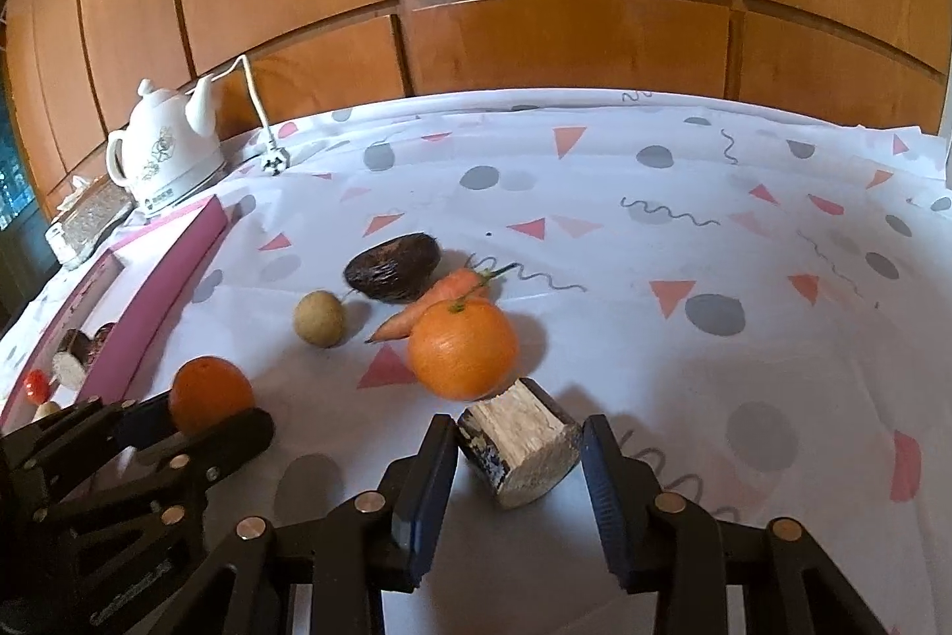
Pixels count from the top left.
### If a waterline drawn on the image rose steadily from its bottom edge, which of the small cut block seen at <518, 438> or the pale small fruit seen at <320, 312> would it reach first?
The small cut block

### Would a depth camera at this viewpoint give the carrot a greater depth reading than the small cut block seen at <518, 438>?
Yes

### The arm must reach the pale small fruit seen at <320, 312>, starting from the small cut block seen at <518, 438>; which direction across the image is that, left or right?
Left

